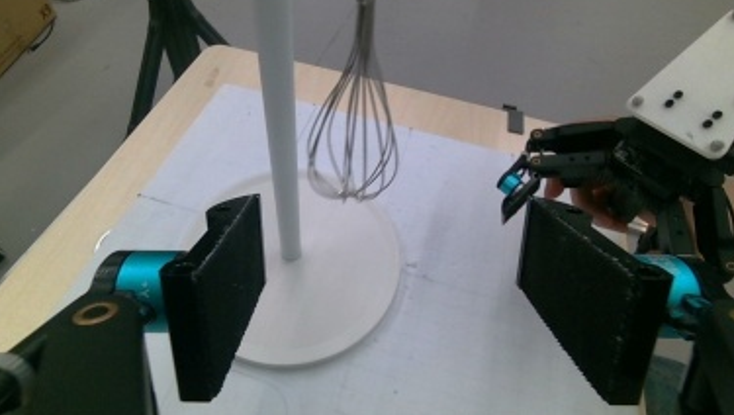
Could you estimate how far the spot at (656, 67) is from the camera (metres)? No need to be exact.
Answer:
1.7 meters
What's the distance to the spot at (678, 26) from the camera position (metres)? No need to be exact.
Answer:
1.9 meters
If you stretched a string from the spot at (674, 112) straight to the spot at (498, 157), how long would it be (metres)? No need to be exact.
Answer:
0.3 meters
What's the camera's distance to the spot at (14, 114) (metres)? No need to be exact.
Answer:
1.3 meters
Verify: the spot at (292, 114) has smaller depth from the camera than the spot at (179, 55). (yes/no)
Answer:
Yes
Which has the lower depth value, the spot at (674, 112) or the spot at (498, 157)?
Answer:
The spot at (674, 112)
